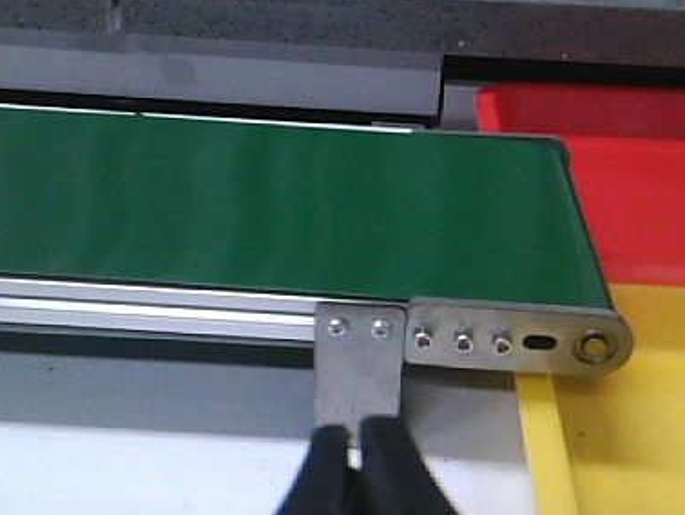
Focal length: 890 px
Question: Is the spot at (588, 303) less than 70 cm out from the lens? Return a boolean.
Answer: True

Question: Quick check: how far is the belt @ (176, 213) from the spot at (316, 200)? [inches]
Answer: 2.3

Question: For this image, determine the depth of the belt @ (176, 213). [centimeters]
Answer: 37.2

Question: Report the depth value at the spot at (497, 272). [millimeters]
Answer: 339

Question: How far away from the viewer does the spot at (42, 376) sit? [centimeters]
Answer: 39.0

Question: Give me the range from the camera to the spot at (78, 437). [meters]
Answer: 0.358

